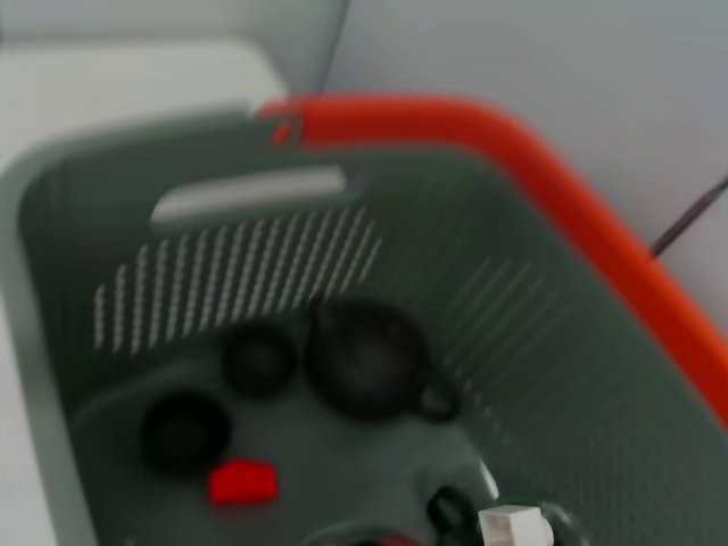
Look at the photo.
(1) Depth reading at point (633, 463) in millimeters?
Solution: 349 mm
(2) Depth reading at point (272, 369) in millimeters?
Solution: 423 mm
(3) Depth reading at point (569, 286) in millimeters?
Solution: 355 mm
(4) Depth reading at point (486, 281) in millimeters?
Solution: 402 mm
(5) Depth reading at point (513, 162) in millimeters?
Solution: 359 mm
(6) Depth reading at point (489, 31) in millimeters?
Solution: 481 mm
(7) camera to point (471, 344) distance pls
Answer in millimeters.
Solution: 431 mm
